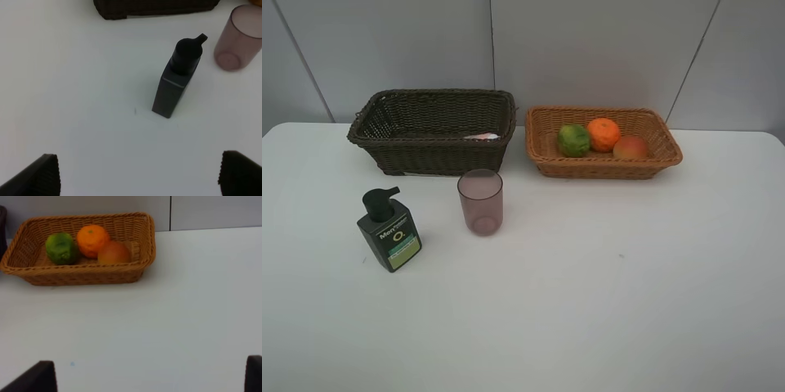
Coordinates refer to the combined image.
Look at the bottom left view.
forward TCP travel left to the light basket near (79, 276): 398 mm
left/right shift for the red-yellow fruit near (113, 252): left: 56 mm
TCP lateral offset to the light basket near (79, 276): left: 120 mm
remaining stroke from fingertips to the red-yellow fruit near (113, 252): 420 mm
